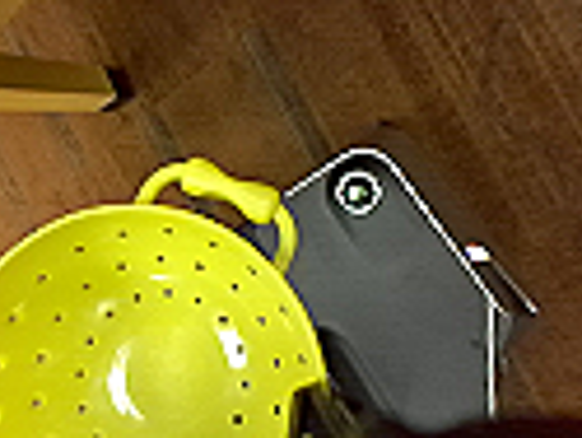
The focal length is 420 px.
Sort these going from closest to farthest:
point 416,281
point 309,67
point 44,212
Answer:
point 416,281
point 309,67
point 44,212

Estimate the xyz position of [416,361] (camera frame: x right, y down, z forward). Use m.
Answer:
(0.159, 0.181, 0.549)

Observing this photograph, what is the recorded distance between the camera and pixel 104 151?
105.8cm

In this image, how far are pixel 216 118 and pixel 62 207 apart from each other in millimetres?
586

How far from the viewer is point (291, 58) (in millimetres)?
825

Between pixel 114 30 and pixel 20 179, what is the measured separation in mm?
576

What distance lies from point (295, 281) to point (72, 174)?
82.5cm

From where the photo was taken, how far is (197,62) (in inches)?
35.47

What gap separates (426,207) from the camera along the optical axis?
523 mm

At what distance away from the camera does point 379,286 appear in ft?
1.831

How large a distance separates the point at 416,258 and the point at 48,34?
1.066 meters

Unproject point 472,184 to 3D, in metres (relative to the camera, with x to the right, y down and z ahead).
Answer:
(0.315, -0.061, 0.760)

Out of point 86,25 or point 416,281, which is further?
point 86,25

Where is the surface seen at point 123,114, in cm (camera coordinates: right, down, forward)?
(-41.2, -25.8, 100.6)

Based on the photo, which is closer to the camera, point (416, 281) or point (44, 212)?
point (416, 281)

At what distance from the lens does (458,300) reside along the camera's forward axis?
1.704 ft

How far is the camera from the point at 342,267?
22.70 inches

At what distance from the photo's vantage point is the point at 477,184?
75.8 centimetres

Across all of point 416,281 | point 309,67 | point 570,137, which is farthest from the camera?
point 309,67

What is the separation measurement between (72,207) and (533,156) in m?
1.105

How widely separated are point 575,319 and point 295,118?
61.2 cm

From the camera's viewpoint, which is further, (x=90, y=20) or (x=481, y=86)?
(x=90, y=20)

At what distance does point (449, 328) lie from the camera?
20.79 inches
